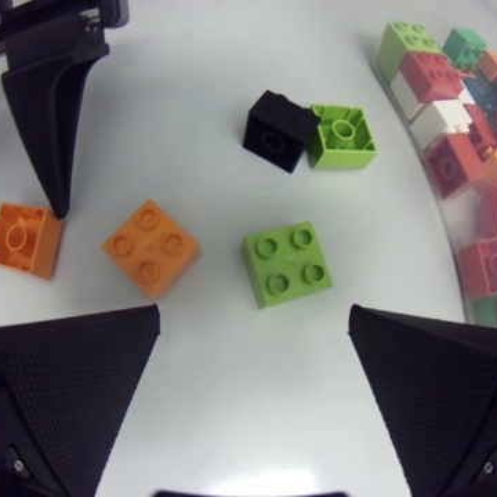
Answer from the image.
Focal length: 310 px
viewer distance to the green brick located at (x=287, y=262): 13.3 cm
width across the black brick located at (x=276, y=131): 3.1 cm
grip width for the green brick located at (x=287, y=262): 3.2 cm
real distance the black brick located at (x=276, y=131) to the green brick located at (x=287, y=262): 6.1 cm
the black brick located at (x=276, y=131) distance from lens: 14.3 cm
